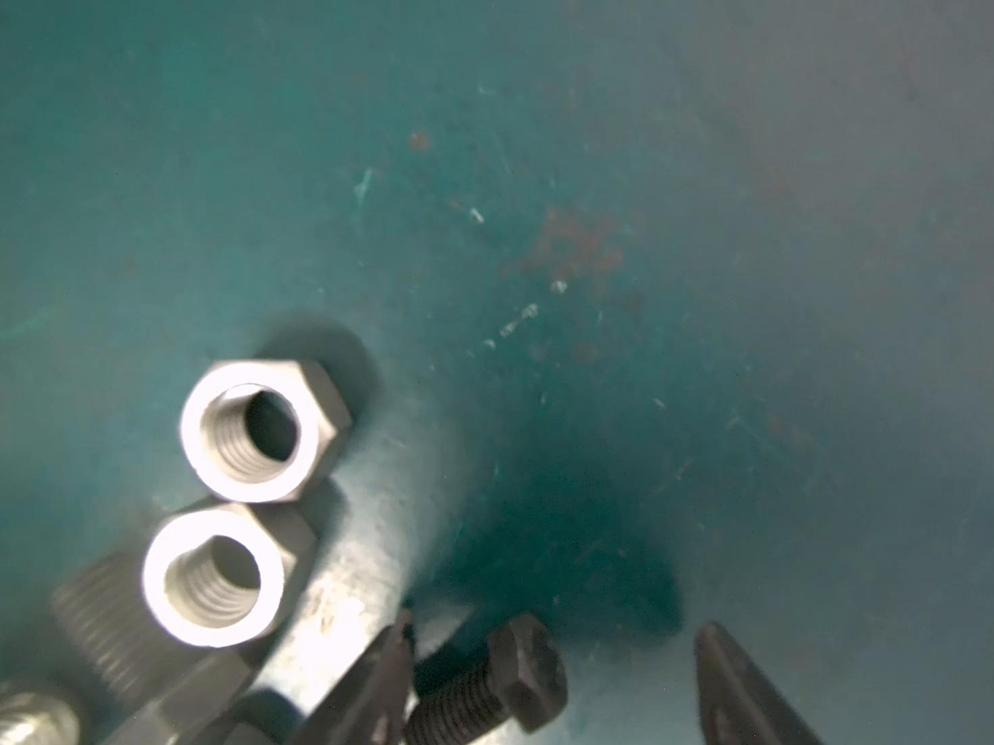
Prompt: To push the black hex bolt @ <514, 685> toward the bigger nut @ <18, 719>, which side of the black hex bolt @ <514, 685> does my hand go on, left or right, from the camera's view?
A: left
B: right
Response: B: right

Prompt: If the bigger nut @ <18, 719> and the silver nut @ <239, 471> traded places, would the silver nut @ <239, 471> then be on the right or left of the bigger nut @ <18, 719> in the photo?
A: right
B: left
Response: B: left

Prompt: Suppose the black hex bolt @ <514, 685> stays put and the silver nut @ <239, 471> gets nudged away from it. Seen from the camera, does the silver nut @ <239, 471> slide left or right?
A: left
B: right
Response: A: left

